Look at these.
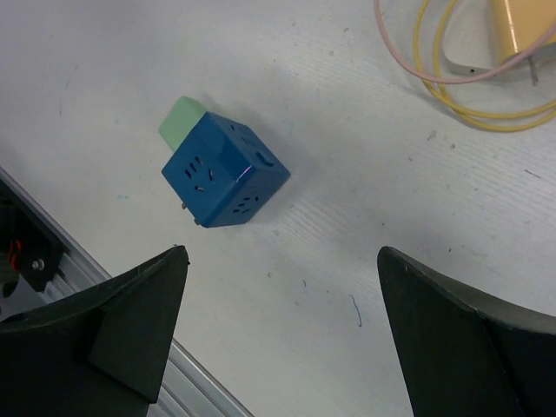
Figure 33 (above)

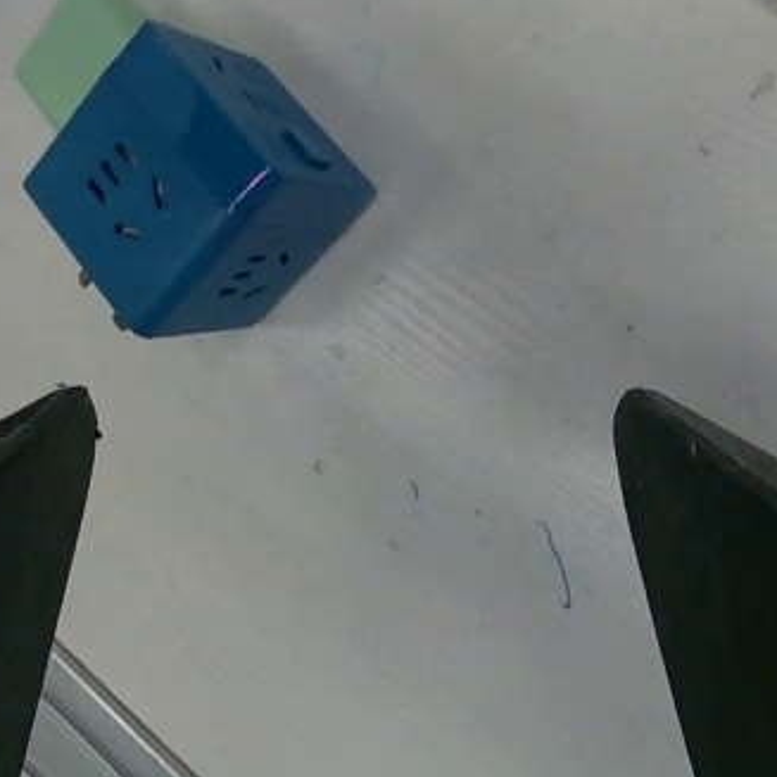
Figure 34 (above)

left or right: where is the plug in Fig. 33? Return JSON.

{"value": "left"}

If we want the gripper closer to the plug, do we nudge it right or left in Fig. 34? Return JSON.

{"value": "left"}

